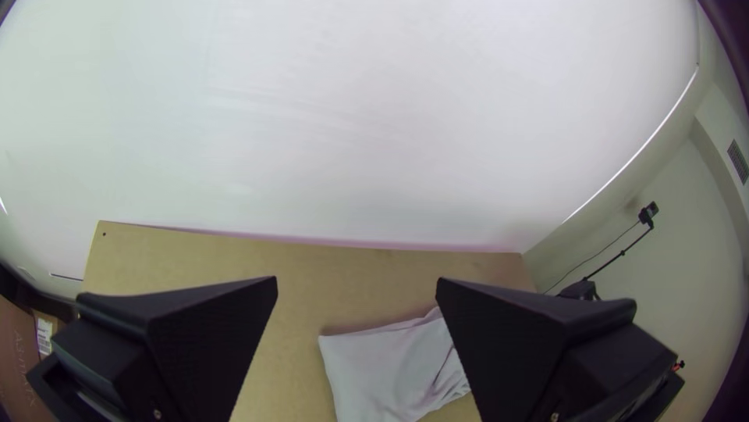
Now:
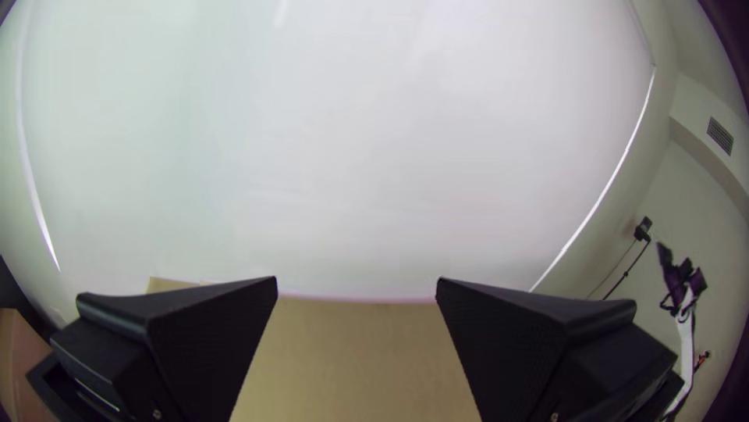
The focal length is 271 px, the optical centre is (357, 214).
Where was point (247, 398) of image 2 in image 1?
hidden
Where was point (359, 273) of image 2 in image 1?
[361, 214]
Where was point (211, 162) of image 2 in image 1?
[155, 55]
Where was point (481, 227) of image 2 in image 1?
[514, 174]
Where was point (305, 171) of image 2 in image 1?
[302, 65]
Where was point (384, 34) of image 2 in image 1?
out of view
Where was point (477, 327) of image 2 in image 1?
on the gripper
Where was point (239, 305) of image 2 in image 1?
on the gripper
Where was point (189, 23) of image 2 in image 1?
out of view
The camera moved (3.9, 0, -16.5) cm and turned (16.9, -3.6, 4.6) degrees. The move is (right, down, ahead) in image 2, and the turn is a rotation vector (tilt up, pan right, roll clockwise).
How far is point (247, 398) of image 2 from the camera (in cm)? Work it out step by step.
Match in image 1: hidden, so can't triangulate
Estimated depth ≈ 38.1 cm
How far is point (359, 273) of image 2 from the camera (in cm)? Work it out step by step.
Match in image 1: (361, 214)
Lens distortion: small
Corrected for the turn = (361, 214) rotated by (-16.9, 3.6, -4.6) degrees = (382, 295)
Disparity in x = 382 - 359 = 23 px
Pixels from centre = 382 - 357 = 25 px
Depth = (focal length × move right - pixels from centre × move ahead) / disparity = (271 × 3.9 - 25 × (-16.5)) / 23 = (1056.9 - (-412.5)) / 23 = 1469.4 / 23 = 63.9 cm
